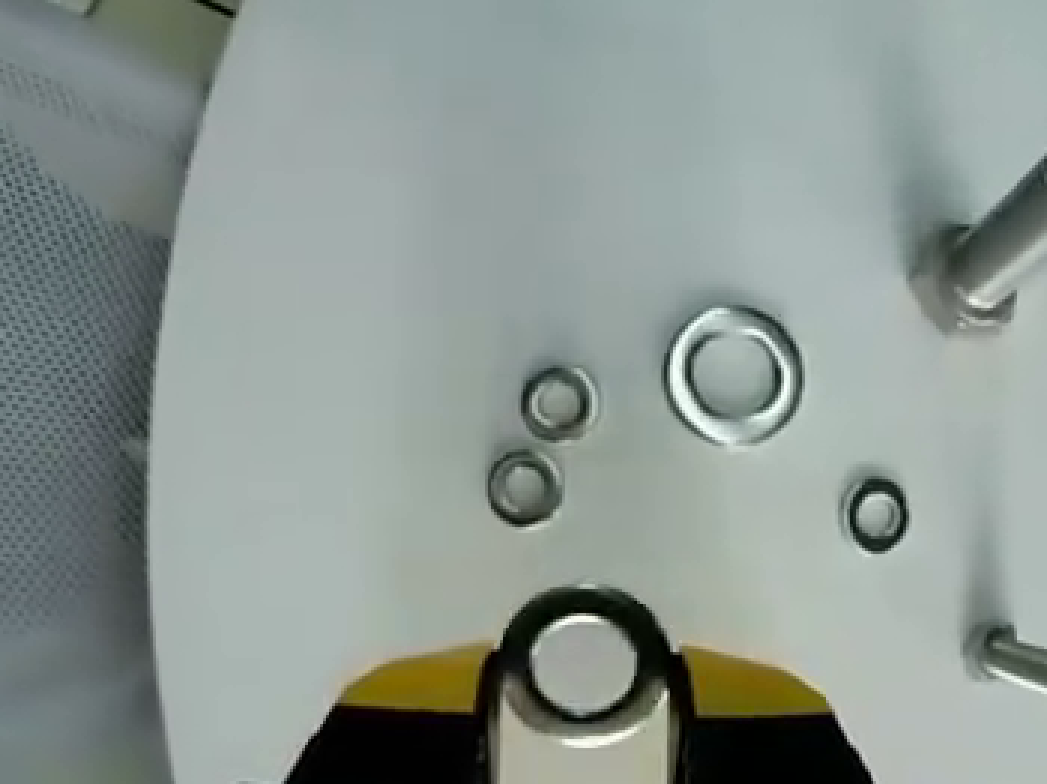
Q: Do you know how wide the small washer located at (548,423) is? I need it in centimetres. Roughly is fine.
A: 2
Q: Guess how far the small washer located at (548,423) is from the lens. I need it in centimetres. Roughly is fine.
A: 16
